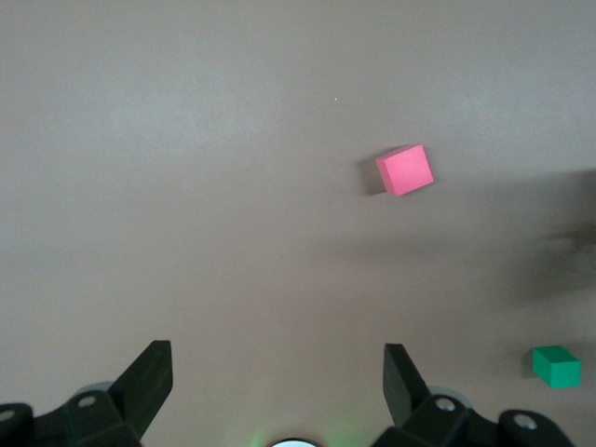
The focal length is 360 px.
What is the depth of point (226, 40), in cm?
54.6
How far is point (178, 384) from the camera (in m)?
0.682
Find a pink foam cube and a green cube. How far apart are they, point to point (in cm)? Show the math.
Pink foam cube: pixel (404, 168), depth ~ 53.0 cm
Green cube: pixel (555, 365), depth ~ 61.8 cm
Difference in the image plane ~ 43.5 cm
Depth difference = 61.8 - 53.0 = 8.8 cm
Straight-line distance = sqrt(difference in the image plane**2 + depth difference**2) = sqrt(43.5**2 + 8.8**2) = 44.4 cm
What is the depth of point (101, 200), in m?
0.602
